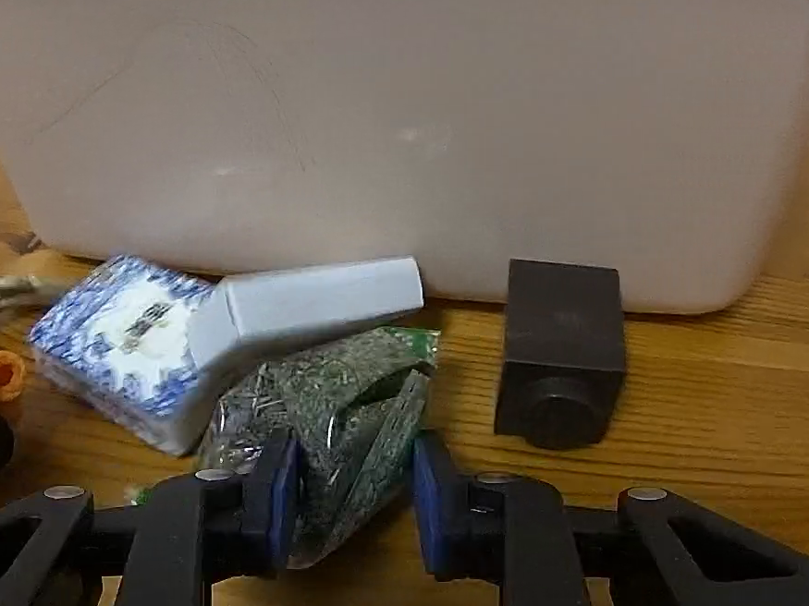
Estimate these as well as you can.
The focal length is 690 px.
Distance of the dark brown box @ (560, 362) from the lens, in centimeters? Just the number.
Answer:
16.4
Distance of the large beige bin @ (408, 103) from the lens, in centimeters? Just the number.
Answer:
16.3
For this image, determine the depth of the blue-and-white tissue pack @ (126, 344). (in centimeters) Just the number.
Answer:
18.9
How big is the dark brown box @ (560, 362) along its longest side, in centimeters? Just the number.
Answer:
5.1
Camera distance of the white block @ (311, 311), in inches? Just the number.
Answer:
7.0
